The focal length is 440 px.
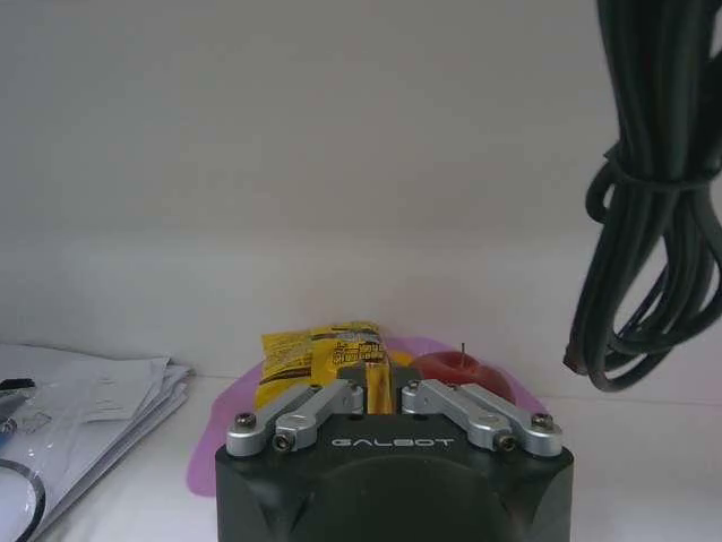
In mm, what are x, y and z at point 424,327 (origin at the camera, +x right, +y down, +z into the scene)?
(56, 50, 391)

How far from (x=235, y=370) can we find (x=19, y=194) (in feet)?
0.833

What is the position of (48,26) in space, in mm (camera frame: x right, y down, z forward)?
(-242, -189, 339)

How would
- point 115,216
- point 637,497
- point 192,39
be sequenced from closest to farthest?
point 637,497 < point 192,39 < point 115,216

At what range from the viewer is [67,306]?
43.2cm

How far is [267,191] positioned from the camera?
369 mm

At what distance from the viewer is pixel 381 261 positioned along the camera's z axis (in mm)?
379

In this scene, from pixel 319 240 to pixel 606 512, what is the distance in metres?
0.279

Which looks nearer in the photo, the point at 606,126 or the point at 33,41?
the point at 606,126

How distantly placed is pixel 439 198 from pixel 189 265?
23.0cm

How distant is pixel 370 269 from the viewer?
0.383 meters

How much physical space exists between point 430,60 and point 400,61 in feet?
0.071

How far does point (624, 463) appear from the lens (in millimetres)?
315

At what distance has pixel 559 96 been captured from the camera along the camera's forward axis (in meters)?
0.310

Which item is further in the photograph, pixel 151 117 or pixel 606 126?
pixel 151 117

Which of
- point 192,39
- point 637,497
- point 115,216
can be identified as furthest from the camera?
point 115,216

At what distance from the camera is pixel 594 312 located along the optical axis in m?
0.109

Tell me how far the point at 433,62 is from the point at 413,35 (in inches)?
0.91

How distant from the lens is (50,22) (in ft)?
1.106

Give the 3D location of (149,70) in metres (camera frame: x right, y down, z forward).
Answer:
(-0.166, -0.158, 0.344)

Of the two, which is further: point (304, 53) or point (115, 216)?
point (115, 216)

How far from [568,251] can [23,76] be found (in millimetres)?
460

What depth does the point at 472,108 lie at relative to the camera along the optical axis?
324 millimetres
